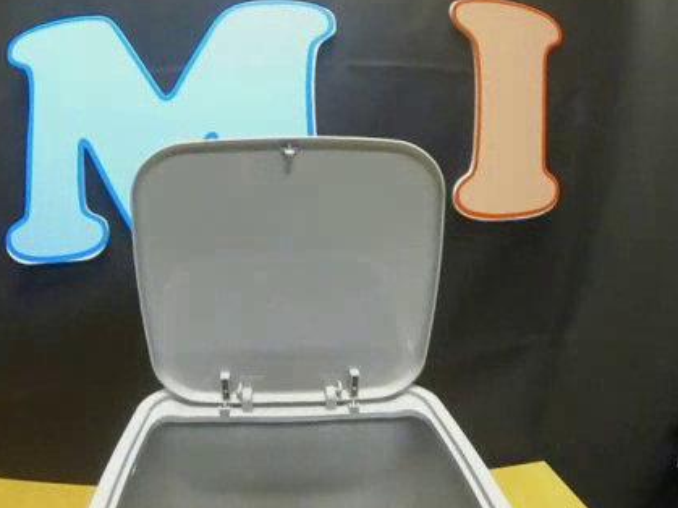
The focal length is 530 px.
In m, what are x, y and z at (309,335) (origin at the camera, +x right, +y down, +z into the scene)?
(-0.019, 0.060, 0.329)

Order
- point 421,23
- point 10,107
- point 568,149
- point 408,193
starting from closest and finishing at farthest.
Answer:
1. point 408,193
2. point 10,107
3. point 421,23
4. point 568,149

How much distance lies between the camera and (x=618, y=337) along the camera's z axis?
0.602m

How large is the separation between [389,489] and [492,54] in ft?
1.664

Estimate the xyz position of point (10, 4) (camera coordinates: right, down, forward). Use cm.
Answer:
(-34.9, -33.4, 42.1)

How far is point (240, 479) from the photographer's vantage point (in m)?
0.344

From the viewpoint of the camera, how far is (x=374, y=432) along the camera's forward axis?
0.345m

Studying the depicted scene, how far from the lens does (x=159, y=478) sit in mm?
302

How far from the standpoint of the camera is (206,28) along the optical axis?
46.5 cm

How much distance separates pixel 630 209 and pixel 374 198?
454 millimetres

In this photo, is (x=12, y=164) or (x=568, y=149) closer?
(x=12, y=164)

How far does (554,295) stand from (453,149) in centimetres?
24.5

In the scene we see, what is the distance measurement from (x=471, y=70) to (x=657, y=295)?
395 millimetres

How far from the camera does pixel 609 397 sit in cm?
60.8

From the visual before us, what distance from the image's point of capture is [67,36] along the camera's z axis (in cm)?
43.6

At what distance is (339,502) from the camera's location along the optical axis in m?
0.358

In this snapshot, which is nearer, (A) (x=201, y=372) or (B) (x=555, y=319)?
(A) (x=201, y=372)

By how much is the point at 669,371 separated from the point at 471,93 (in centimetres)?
48.3

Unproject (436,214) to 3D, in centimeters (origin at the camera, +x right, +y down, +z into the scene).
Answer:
(6.0, -2.8, 31.3)

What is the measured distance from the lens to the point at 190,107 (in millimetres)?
466

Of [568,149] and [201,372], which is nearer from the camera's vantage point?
[201,372]

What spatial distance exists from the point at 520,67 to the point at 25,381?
70.4 centimetres

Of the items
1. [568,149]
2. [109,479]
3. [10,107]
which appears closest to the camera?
[109,479]
